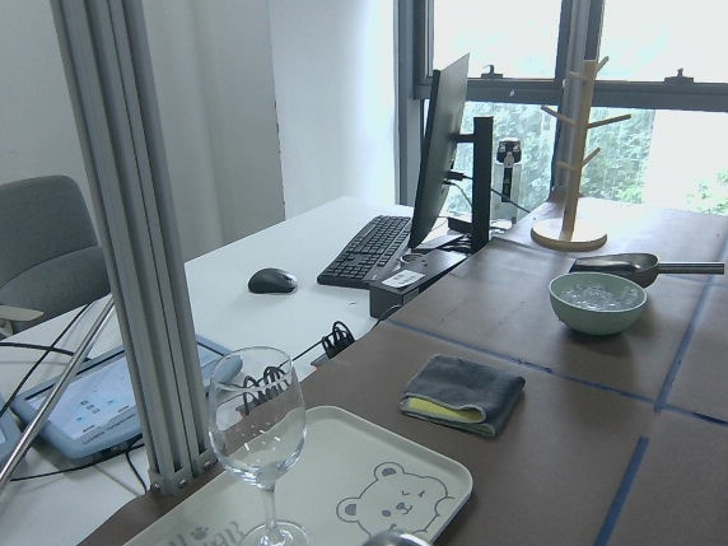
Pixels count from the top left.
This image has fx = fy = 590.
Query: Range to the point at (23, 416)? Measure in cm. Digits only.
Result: 80.0
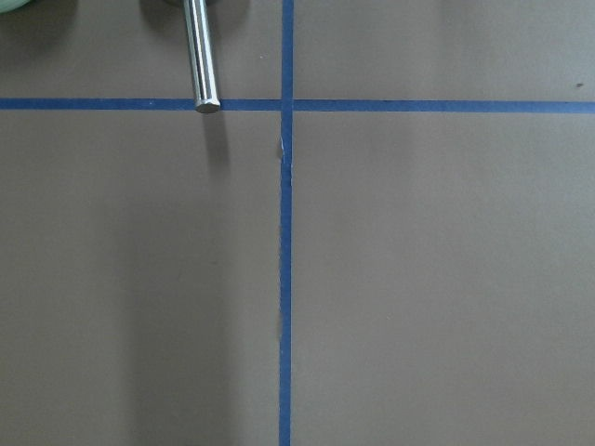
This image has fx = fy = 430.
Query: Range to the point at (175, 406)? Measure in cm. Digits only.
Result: 36.9
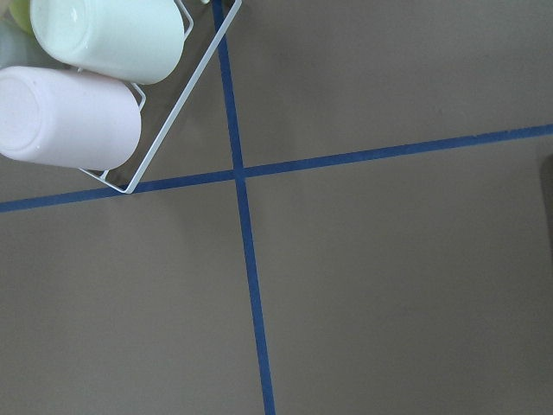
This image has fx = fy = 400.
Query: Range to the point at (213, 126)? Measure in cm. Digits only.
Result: 40.7
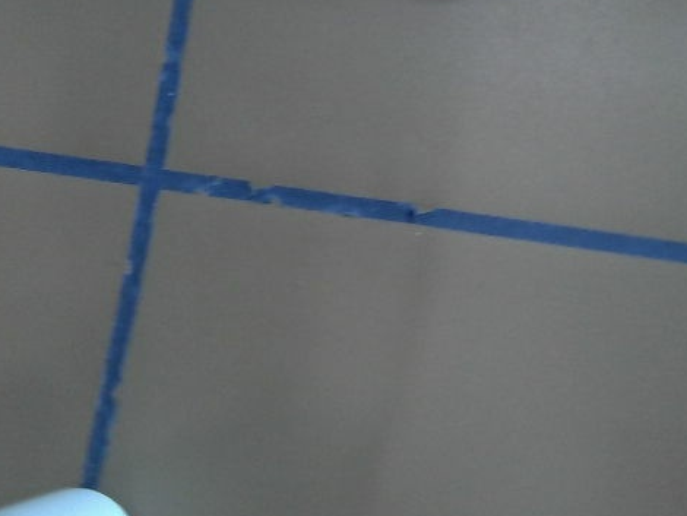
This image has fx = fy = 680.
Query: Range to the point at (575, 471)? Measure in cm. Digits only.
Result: 31.6
